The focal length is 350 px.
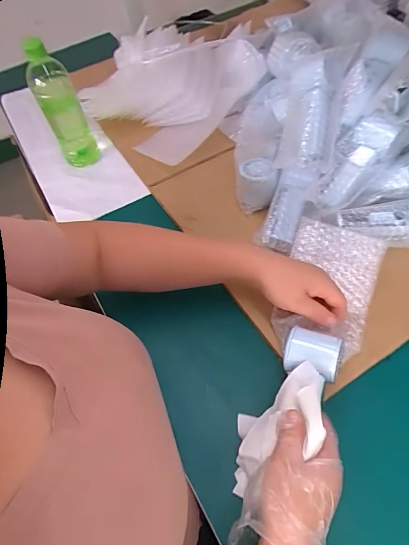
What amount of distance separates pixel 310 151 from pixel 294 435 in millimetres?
372

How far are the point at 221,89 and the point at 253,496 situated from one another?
631 mm

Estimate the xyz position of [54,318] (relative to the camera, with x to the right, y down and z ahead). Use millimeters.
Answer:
(-125, 38, 287)

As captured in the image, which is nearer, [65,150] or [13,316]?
[13,316]

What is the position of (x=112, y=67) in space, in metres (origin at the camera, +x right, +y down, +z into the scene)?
(-0.192, -0.426, 0.718)

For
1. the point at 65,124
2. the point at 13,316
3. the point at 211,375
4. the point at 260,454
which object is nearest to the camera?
the point at 13,316

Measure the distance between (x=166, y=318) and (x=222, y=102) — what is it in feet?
1.36

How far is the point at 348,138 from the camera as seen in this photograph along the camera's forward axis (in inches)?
19.99

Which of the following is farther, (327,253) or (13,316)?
(327,253)

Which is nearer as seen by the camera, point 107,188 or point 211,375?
point 211,375

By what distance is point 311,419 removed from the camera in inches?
13.40

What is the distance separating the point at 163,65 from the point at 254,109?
0.18 meters

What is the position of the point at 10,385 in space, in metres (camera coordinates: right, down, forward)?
(-0.131, 0.076, 0.233)

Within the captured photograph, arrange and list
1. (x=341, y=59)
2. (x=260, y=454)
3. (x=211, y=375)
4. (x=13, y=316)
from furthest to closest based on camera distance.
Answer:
1. (x=341, y=59)
2. (x=211, y=375)
3. (x=260, y=454)
4. (x=13, y=316)

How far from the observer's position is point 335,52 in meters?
0.52

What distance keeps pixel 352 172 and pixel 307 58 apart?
0.20 m

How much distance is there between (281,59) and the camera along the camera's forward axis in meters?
0.56

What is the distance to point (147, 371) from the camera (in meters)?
0.33

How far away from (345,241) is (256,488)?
33.0 centimetres

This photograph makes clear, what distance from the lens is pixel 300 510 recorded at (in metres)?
0.30

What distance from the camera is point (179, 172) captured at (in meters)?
0.60

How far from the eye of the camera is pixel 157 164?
1.984 ft

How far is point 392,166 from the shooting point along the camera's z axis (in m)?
0.51
